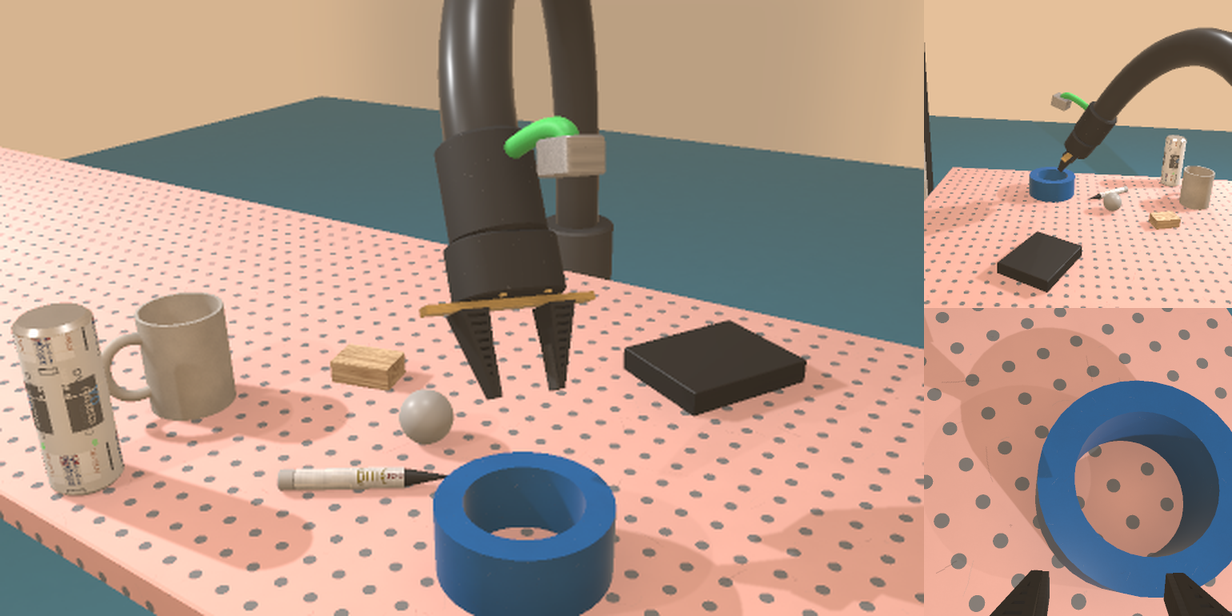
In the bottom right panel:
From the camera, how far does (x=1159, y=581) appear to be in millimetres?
182

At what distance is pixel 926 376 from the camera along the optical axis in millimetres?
246

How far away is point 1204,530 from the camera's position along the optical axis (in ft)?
0.64

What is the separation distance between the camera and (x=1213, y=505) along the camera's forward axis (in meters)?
0.20

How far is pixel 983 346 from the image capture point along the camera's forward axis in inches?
10.12

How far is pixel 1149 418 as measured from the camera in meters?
0.21

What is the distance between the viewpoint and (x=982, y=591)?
215 millimetres

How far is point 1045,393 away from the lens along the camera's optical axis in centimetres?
25.3

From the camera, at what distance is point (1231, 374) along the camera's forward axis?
0.907 ft

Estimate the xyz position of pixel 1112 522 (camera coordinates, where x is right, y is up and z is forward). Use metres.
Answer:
(0.021, -0.037, 0.235)
